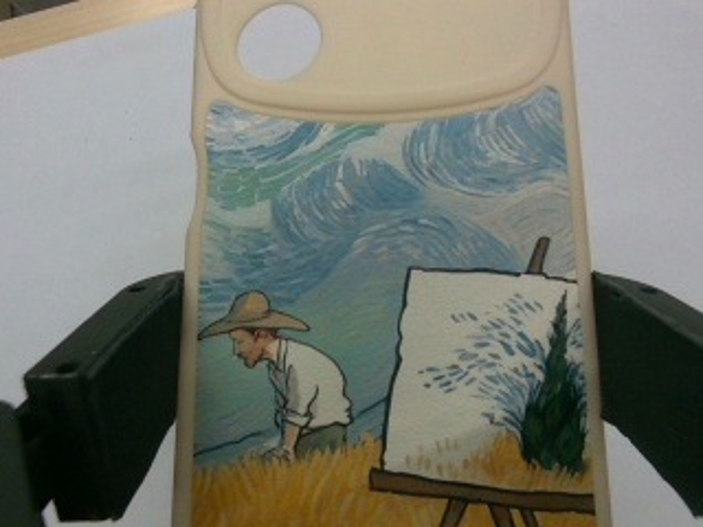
* **distance the easel at [484, 378] to the spot at [537, 299]:** 0.016 meters
* **depth to the easel at [484, 378]:** 0.078 meters
* **measured depth of the spot at [36, 154]:** 0.261 meters
* **the spot at [49, 172] depth:** 0.253 meters
* **depth of the spot at [269, 279]:** 0.080 meters
